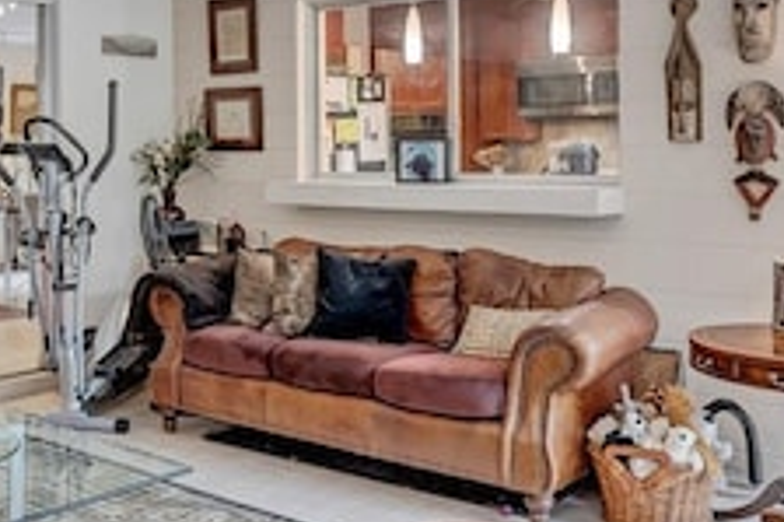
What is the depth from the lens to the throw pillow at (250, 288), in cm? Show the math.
Edge pixels: (256, 250), (249, 327)
True size across the line of sight ≈ 37.7 cm
Size in the image = √((256 − 249)² + (327 − 250)²) = 77 px
Focal length ≈ 1060 px
Distance from the camera = focal length × true size ÷ size in the image = 1060 × 37.7 ÷ 77 = 519.0 cm
